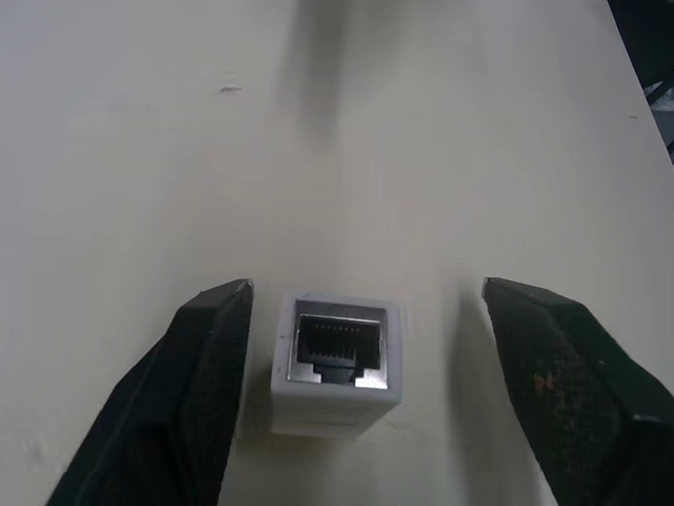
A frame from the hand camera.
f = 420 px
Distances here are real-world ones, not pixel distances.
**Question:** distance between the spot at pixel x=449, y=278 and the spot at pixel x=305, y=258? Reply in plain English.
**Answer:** About 4.0 centimeters, straight-line.

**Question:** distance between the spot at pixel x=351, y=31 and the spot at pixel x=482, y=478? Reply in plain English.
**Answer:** About 16.4 centimeters, straight-line.

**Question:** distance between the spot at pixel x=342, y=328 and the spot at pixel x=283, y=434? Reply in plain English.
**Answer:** About 3.0 centimeters, straight-line.

